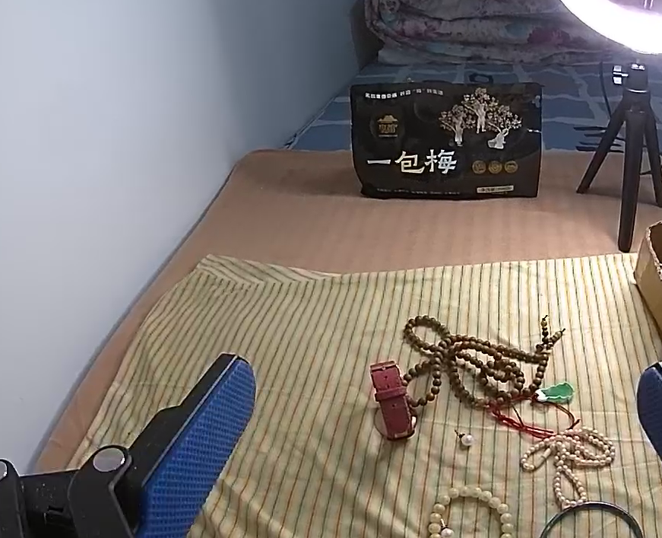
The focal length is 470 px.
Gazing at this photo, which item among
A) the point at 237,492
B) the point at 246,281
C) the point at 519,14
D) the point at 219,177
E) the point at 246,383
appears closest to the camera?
the point at 246,383

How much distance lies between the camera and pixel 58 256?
42.0 cm

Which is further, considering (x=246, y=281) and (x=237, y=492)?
(x=246, y=281)

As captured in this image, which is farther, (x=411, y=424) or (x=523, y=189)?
(x=523, y=189)

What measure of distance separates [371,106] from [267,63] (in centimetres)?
32.0

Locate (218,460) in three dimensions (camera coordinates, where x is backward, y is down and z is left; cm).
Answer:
(-9.6, 4.2, 2.7)

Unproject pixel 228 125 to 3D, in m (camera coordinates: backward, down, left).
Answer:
(-0.690, -0.215, 0.165)

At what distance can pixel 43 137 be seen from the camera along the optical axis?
0.39 meters

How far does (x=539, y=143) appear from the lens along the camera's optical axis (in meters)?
0.50

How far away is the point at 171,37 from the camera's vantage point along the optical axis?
0.54 metres

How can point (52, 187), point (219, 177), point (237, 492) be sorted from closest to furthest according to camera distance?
point (237, 492), point (52, 187), point (219, 177)

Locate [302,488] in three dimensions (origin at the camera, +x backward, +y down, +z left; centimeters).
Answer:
(-31.2, 15.6, 2.7)

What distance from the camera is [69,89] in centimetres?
40.5

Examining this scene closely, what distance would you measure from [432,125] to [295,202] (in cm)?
21.1

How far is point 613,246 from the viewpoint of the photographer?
0.45 metres

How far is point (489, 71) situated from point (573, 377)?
0.93 metres

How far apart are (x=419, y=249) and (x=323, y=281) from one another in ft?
0.37

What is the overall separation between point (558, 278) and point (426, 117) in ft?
0.82

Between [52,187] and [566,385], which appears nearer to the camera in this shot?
[566,385]

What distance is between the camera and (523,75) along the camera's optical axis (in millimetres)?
983

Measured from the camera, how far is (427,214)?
557 millimetres

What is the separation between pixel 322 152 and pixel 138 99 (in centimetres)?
31.0

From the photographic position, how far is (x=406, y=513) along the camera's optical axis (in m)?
0.28
